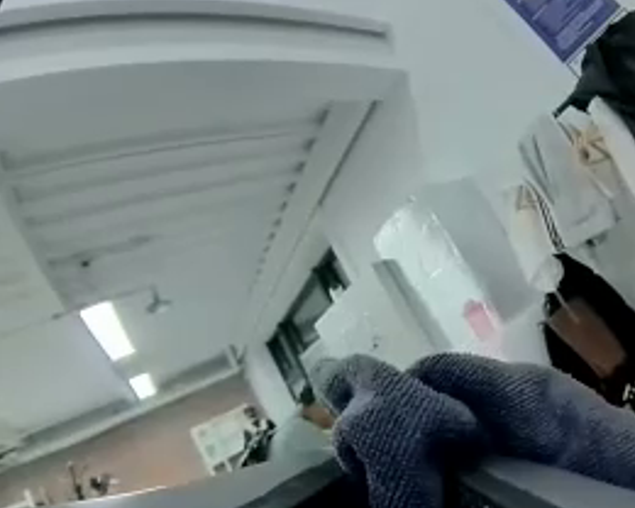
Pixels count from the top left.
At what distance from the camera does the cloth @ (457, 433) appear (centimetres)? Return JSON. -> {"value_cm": 7.9}
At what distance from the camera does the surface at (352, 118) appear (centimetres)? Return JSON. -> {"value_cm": 211.7}
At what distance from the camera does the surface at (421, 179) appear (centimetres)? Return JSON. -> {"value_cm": 185.7}
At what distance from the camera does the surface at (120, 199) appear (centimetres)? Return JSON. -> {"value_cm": 210.3}
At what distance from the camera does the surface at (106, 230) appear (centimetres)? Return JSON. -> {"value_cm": 226.4}
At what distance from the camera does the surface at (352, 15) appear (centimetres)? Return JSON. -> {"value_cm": 168.6}
